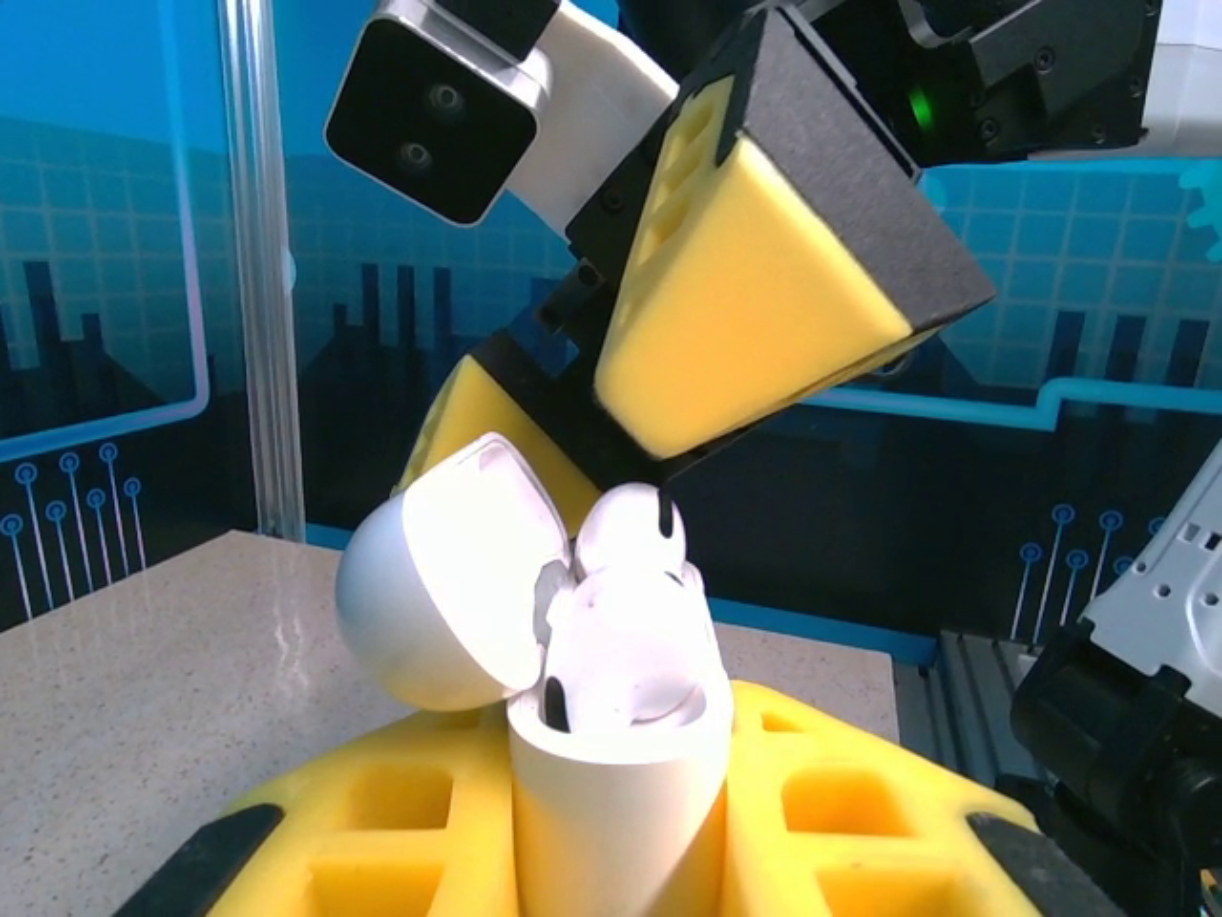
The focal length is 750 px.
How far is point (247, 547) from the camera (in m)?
0.793
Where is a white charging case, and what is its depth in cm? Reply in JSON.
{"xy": [615, 786], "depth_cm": 6.0}
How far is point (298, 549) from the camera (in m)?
0.794
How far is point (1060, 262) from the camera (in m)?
0.592
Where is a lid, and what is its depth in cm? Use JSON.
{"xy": [443, 593], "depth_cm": 6.1}
